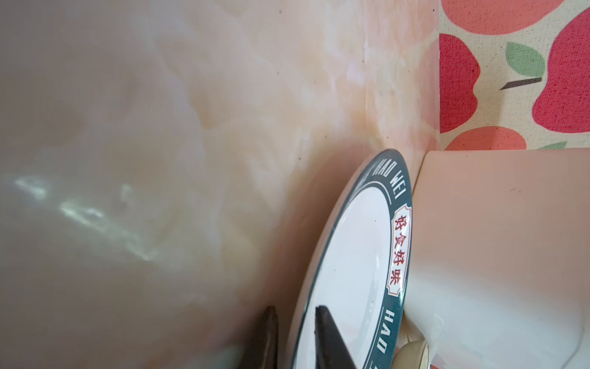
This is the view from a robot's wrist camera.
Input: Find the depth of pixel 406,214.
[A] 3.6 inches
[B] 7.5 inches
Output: B
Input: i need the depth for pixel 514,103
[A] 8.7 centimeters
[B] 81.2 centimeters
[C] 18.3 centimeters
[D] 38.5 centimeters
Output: D
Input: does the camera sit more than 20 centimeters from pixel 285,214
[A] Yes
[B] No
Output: B
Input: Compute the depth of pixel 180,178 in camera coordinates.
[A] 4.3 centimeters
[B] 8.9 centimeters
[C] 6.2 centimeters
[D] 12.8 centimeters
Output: C
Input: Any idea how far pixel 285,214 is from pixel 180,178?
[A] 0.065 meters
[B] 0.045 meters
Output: B
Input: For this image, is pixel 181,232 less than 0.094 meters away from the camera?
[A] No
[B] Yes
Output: B
